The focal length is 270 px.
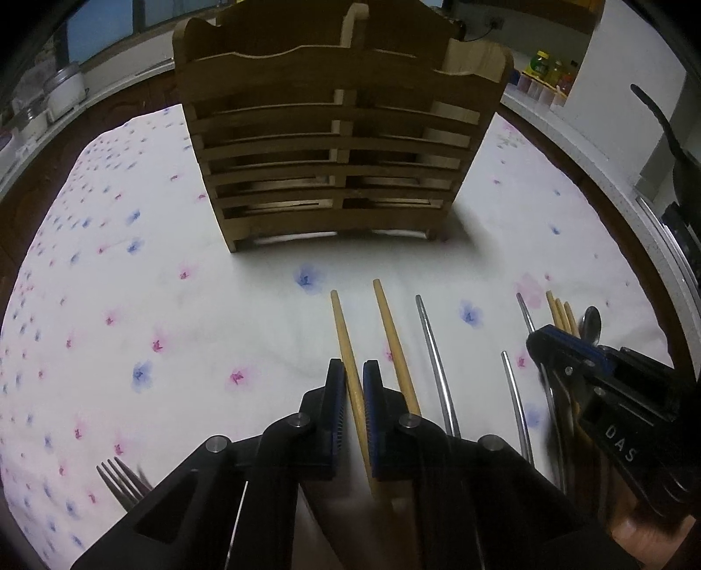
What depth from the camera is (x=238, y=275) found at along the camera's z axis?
17.2 cm

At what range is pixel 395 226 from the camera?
0.19 m

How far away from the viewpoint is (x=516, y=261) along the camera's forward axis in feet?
0.60

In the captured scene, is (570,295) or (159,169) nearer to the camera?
(570,295)

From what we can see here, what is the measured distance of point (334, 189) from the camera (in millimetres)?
154

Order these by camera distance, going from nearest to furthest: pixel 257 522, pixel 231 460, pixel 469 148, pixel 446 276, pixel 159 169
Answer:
pixel 257 522 → pixel 231 460 → pixel 469 148 → pixel 446 276 → pixel 159 169

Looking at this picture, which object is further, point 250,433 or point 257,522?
point 250,433

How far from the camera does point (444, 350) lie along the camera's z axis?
0.15m

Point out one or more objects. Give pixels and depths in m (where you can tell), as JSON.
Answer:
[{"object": "wooden chopstick", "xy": [346, 346], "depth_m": 0.148}, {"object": "floral tablecloth", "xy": [131, 285], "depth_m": 0.161}, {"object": "fork", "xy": [118, 478]}, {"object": "curved metal chopstick", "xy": [431, 346], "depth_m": 0.149}, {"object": "wooden utensil holder", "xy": [341, 144]}]

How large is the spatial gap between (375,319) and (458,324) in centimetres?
5.0

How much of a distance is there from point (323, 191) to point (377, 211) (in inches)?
1.56

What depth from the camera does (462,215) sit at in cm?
20.8

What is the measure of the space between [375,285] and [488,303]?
0.07 metres

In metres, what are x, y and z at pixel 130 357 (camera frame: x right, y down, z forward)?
(-0.144, 0.041, 0.134)

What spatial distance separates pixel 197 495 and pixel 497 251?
223 mm

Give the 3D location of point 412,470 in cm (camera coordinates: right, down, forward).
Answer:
(1.7, 4.9, 6.4)

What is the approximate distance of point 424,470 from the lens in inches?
2.38

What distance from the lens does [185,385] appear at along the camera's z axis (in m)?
0.13
